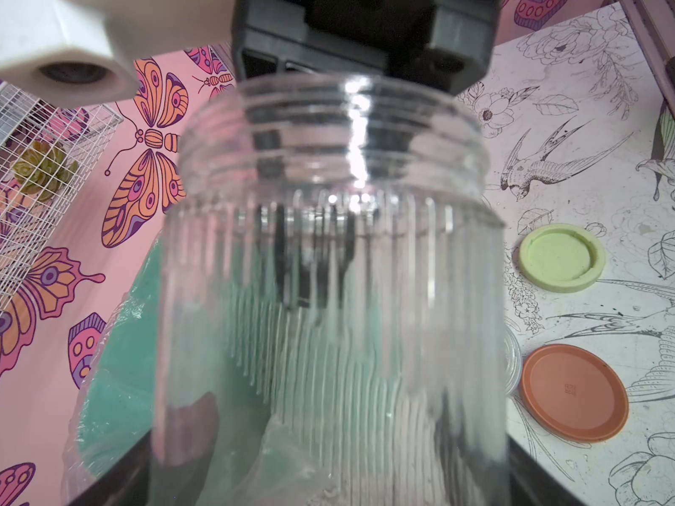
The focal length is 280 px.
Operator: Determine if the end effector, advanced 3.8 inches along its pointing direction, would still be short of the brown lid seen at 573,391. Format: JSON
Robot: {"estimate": true}
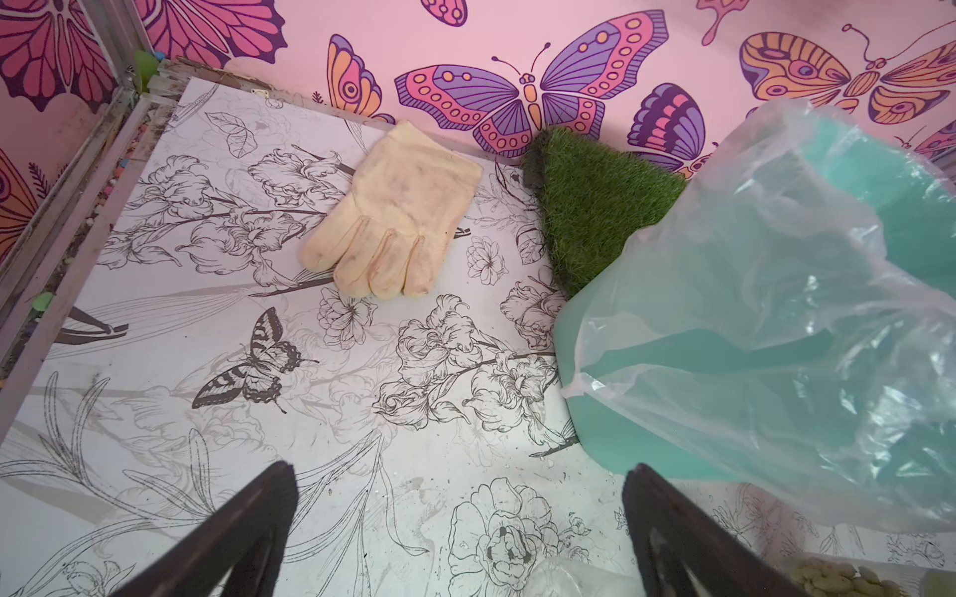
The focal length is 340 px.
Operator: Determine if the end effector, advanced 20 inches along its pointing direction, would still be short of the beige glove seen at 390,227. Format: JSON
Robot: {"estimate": false}
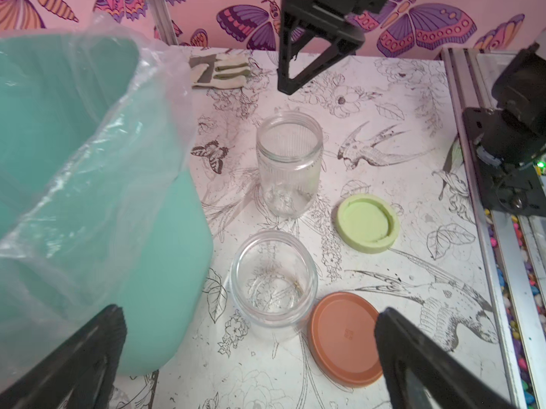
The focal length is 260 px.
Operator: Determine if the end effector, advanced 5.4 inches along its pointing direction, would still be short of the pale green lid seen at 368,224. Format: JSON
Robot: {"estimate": true}
